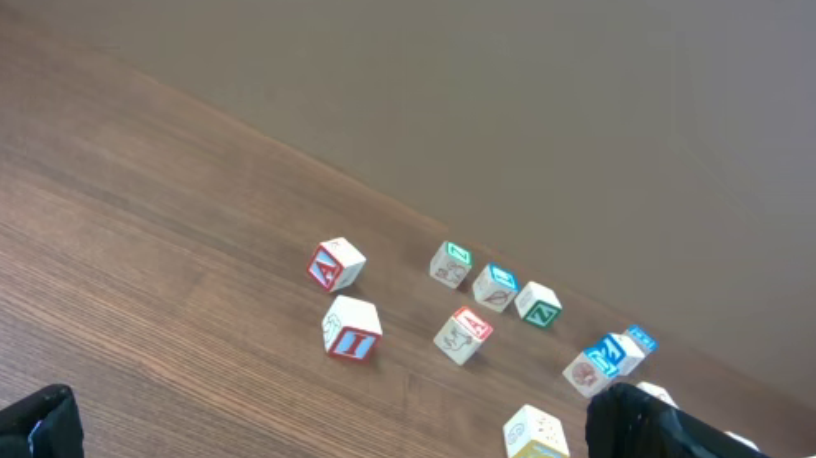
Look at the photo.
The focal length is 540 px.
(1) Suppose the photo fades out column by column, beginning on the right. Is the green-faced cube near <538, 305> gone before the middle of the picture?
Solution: yes
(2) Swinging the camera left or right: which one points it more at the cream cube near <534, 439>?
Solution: right
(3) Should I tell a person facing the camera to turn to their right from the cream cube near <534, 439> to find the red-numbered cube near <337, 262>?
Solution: yes
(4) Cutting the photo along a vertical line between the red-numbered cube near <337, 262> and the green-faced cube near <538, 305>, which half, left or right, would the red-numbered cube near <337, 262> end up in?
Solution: left
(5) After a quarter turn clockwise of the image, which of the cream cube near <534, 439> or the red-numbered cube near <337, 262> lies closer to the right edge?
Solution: the red-numbered cube
